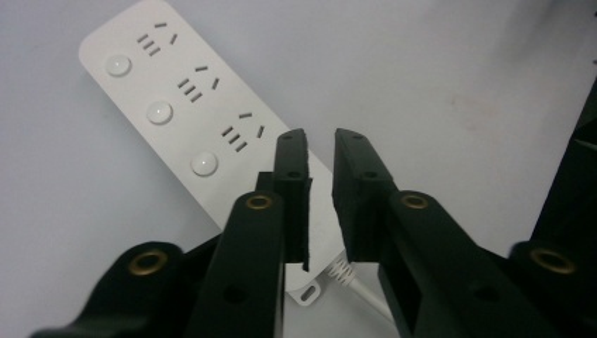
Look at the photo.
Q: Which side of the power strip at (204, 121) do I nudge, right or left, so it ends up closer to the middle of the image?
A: Left.
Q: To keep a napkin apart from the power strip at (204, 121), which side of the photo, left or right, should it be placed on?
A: Right.
